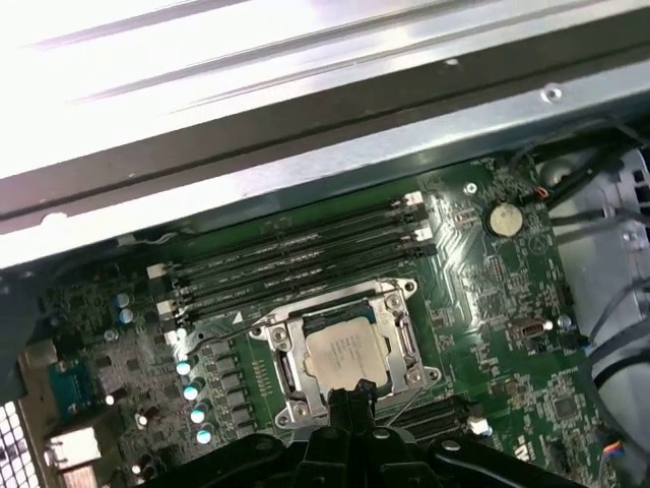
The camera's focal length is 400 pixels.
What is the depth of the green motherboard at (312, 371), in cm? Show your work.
Actual size: about 28.0 cm
Edge pixels: (122, 414), (572, 313)
Apparent size = sqrt((572 - 122)^2 + (414 - 313)^2) = 461 px
Distance = focal length * actual size / apparent size = 400 * 28.0 / 461 = 24.3 cm
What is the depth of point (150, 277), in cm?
21.9
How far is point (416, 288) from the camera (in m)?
0.24
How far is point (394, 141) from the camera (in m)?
0.09
